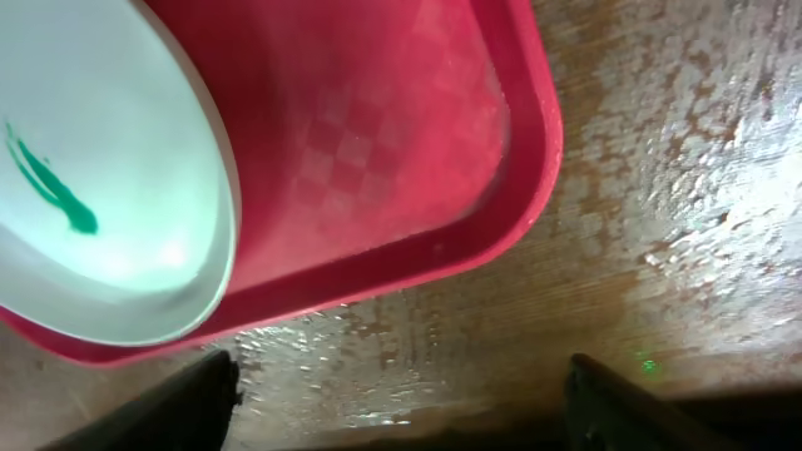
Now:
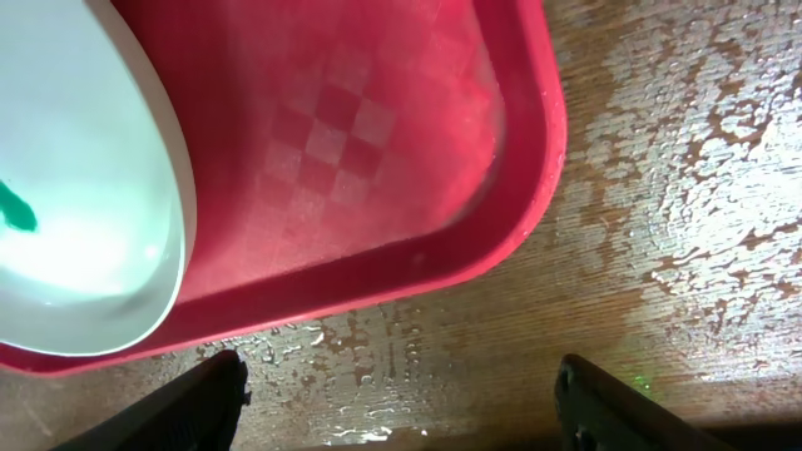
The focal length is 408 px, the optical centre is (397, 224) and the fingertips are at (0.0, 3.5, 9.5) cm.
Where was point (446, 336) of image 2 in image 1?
[463, 319]
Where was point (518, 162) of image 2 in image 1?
[522, 160]
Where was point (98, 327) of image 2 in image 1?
[148, 319]
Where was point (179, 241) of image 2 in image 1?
[228, 238]
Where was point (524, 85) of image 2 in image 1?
[525, 95]
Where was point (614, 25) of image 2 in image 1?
[601, 42]
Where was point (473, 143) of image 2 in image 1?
[482, 145]
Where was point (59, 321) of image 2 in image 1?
[113, 314]
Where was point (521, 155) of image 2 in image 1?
[525, 155]
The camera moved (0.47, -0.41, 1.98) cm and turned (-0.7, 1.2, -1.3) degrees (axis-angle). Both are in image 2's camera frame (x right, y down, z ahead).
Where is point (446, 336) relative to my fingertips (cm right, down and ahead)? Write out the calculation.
Same point in image 1: (463, 319)
Lens distortion: small
Without the rotation = (463, 319) rotated by (0.7, -1.2, 1.3) degrees = (452, 315)
Parallax in y = 315 - 336 = -21 px
Pixels from centre = 315 - 224 = 91 px
Depth = (focal length * move down - pixels from centre * move ahead) / parallax = (408 * (-0.41) - 91 * 1.98) / (-21) = (-167.28 - 180.18) / (-21) = -347.46 / (-21) = 16.5 cm
Right of the camera = (x - centre x) * depth / focal length = (446 - 397) * 16.5 / 408 = 2.0 cm
Down from the camera = (y - centre y) * depth / focal length = (336 - 224) * 16.5 / 408 = 4.5 cm
Offset = (right, down, depth) - fingertips = (2.0, 4.5, 16.5) - (0.0, 3.5, 9.5) = (2.0, 1.0, 7.0) cm
Between the fingers? no
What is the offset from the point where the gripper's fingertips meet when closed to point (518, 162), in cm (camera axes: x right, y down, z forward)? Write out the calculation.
Same point in image 1: (522, 160)
Lens distortion: small
Without the rotation = (522, 160) rotated by (0.7, -1.2, 1.3) degrees = (514, 158)
Parallax in x = 514 - 518 = -4 px, too small to triangulate
Depth ~ 12.0 cm
Right of the camera = (x - centre x) * depth / focal length = (518 - 397) * 12.0 / 408 = 3.6 cm
Down from the camera = (y - centre y) * depth / focal length = (162 - 224) * 12.0 / 408 = -1.8 cm
Offset = (right, down, depth) - fingertips = (3.6, -1.8, 12.0) - (0.0, 3.5, 9.5) = (3.6, -5.3, 2.5) cm
Between the fingers? no
